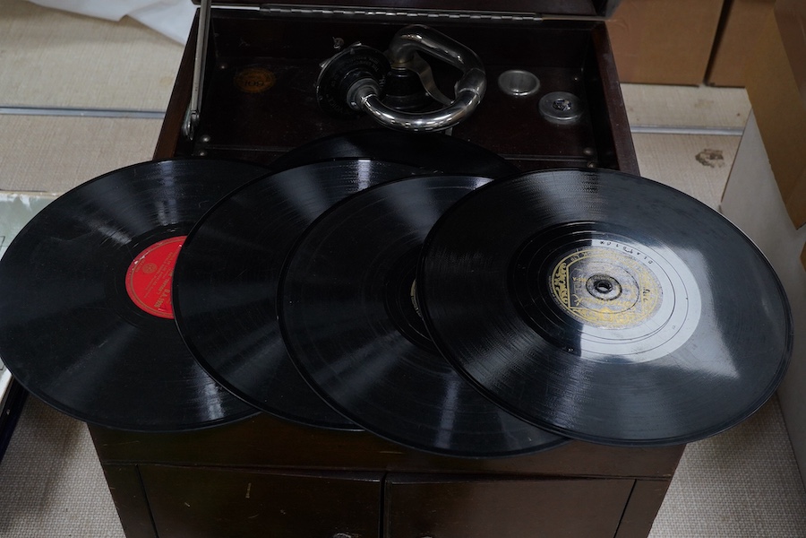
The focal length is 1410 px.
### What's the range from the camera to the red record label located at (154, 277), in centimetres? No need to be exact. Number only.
100

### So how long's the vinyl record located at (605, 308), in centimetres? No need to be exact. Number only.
25

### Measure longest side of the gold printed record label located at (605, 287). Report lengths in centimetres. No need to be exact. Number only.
7

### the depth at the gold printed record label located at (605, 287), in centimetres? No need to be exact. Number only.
93

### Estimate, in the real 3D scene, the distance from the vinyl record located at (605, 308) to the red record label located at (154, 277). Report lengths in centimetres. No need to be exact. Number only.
32

